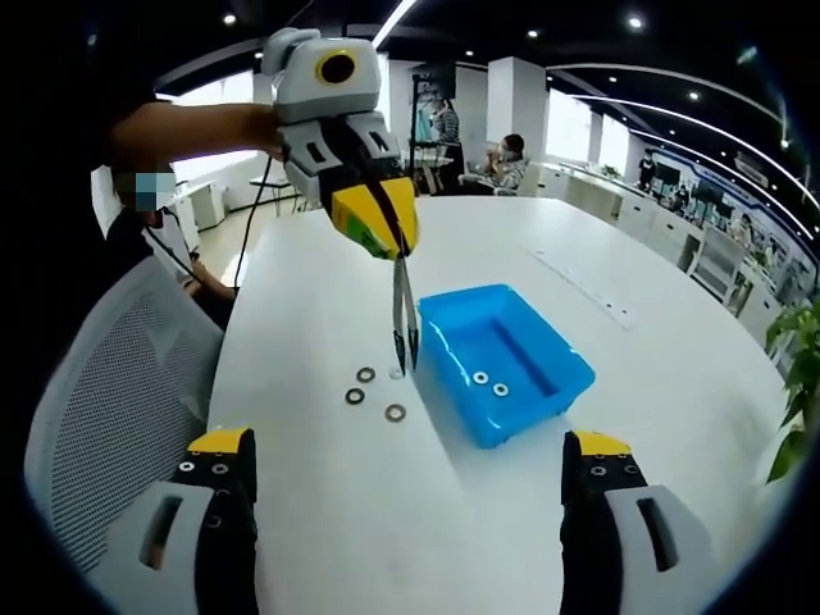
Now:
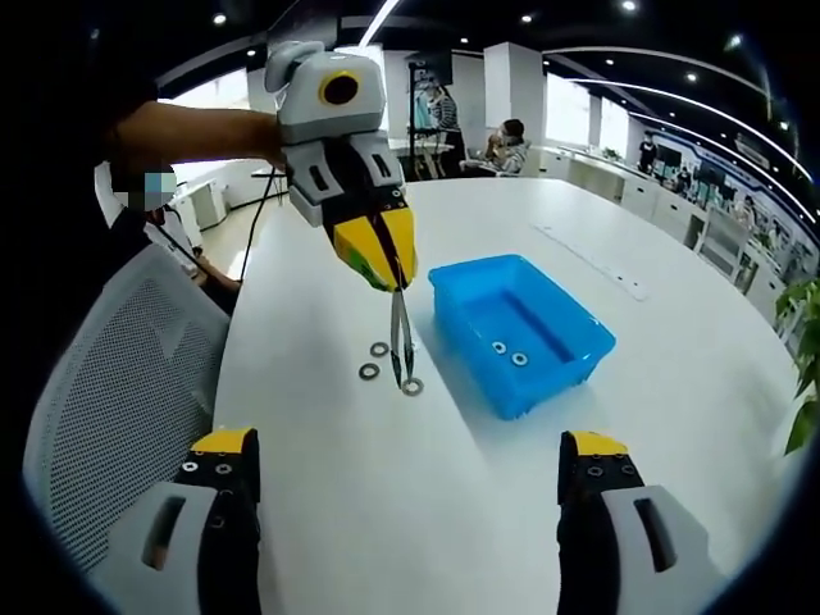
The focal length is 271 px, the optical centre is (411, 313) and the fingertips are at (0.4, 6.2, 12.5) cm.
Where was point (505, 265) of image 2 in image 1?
[493, 295]
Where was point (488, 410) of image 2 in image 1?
[467, 439]
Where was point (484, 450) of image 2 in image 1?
[463, 478]
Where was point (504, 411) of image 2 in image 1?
[482, 441]
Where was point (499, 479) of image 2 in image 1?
[475, 505]
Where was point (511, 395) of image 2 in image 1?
[490, 426]
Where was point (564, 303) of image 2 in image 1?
[548, 335]
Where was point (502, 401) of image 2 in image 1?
[481, 431]
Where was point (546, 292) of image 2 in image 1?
[531, 323]
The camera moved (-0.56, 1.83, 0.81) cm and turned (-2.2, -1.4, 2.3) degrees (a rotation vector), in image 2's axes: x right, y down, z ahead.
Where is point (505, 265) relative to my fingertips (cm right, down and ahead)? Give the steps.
Match in image 1: (493, 295)
Lens distortion: too large to triangulate
Estimated depth ≈ 31.0 cm
Right of the camera ≈ 11.3 cm
Down from the camera ≈ -5.7 cm
Offset = (right, down, depth) − fingertips = (11.3, -5.7, 31.0) − (0.4, 6.2, 12.5) = (10.9, -11.9, 18.5) cm
Between the fingers? no
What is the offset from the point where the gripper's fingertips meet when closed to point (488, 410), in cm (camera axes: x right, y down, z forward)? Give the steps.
Match in image 1: (467, 439)
Lens distortion: too large to triangulate
Estimated depth ≈ 21.0 cm
Right of the camera ≈ 6.4 cm
Down from the camera ≈ 8.1 cm
Offset = (right, down, depth) − fingertips = (6.4, 8.1, 21.0) − (0.4, 6.2, 12.5) = (6.0, 1.9, 8.5) cm
Between the fingers? no
